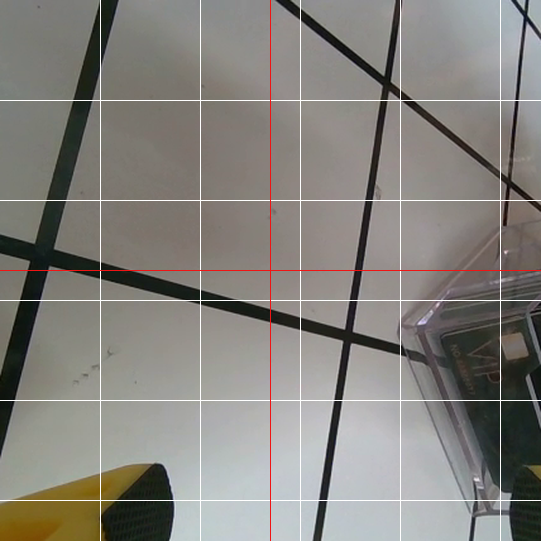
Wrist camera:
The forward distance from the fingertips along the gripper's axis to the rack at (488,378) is 9.7 centimeters.
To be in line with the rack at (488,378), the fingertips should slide 6.0 centimeters to the right.
